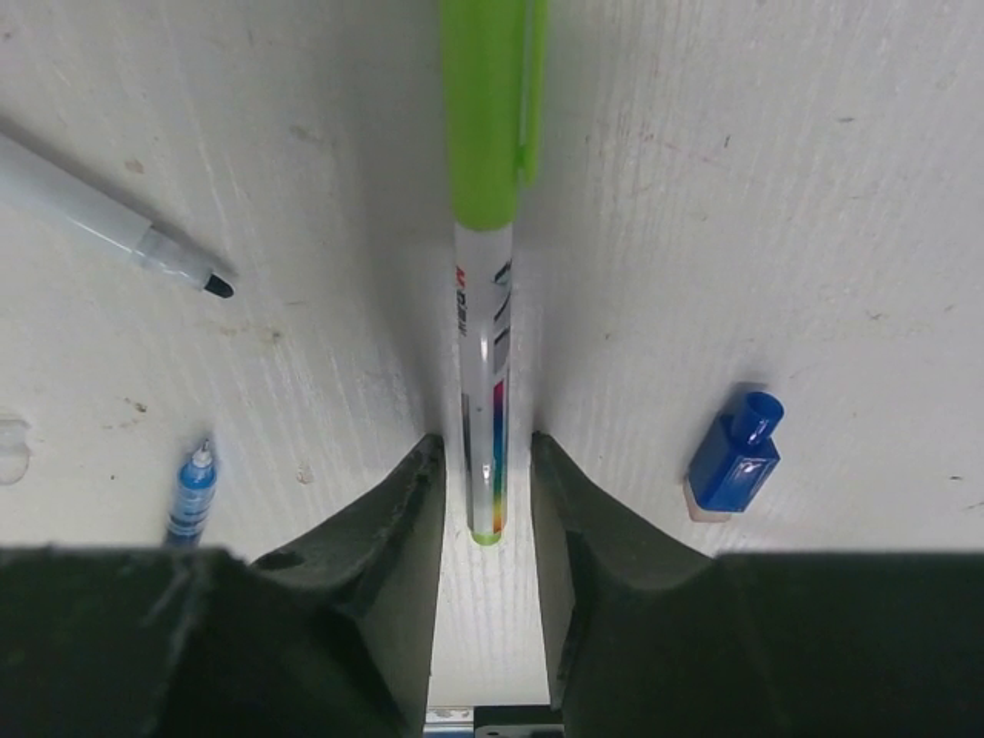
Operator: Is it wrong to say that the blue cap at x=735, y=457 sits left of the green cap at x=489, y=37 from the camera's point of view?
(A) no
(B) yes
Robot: B
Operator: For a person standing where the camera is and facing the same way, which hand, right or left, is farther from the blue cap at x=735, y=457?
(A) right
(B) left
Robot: B
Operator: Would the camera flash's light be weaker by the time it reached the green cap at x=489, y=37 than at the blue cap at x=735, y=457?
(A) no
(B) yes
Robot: A
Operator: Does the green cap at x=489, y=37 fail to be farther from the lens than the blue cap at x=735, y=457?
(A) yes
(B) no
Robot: A
